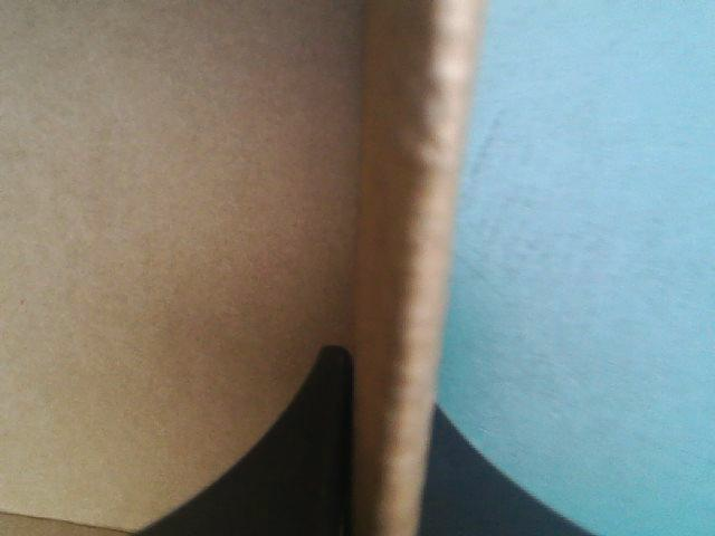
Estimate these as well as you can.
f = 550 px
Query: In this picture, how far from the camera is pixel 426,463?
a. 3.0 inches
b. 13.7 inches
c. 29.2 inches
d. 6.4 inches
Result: a. 3.0 inches
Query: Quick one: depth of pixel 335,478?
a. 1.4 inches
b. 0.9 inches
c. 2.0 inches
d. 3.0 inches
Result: d. 3.0 inches
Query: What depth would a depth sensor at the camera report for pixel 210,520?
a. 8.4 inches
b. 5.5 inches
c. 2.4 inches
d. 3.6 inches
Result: c. 2.4 inches
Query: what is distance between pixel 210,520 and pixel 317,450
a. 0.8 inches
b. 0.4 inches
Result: a. 0.8 inches
